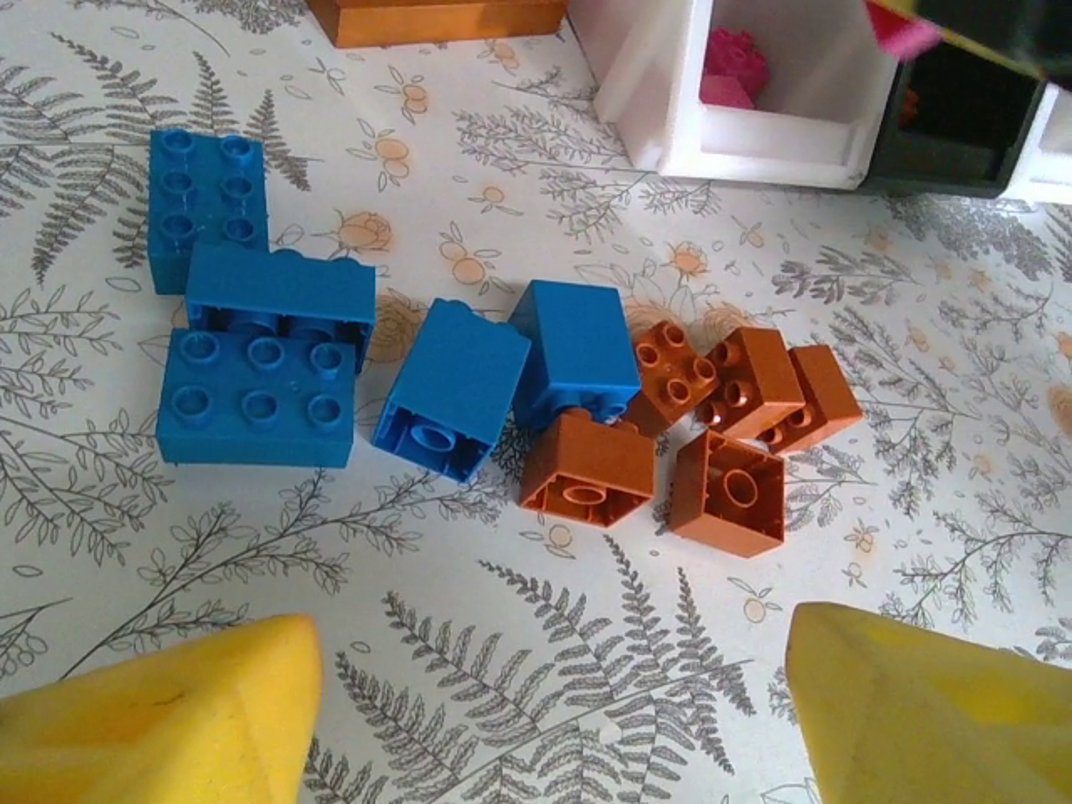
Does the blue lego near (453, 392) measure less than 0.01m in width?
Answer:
no
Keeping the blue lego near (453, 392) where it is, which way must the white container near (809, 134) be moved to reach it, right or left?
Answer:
left
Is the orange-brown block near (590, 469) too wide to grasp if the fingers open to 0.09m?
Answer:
no
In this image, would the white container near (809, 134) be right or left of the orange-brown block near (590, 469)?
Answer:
right
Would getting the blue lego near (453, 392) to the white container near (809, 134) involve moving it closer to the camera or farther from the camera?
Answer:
farther
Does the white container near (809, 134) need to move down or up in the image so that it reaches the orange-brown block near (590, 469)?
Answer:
down
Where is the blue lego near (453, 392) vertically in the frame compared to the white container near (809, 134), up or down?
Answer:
down
